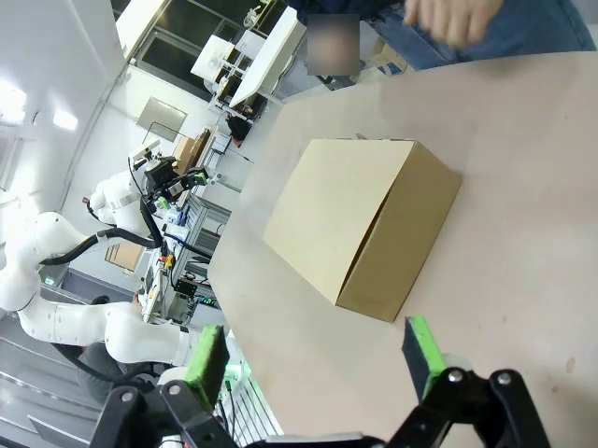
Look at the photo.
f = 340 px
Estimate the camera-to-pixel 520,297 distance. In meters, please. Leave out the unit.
0.25
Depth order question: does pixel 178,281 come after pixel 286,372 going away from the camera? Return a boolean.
true
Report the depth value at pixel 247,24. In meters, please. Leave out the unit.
4.82
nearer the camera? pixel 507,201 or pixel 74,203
pixel 507,201
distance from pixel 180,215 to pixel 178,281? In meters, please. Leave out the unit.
0.55
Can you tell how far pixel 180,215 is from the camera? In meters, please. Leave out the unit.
2.49
